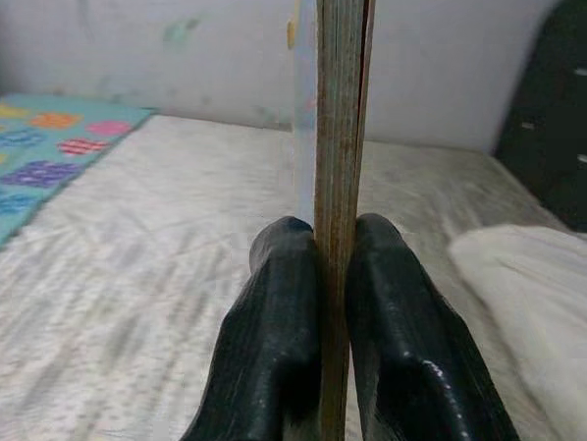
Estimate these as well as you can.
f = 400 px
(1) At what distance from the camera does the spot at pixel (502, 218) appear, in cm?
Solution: 103.6cm
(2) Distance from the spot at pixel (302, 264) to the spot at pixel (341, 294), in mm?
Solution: 17mm
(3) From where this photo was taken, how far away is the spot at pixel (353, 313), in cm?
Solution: 7.8cm
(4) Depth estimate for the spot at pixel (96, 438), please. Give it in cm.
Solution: 45.9cm
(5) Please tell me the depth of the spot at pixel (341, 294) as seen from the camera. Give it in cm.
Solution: 8.6cm
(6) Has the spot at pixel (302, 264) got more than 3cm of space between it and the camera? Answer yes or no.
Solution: yes
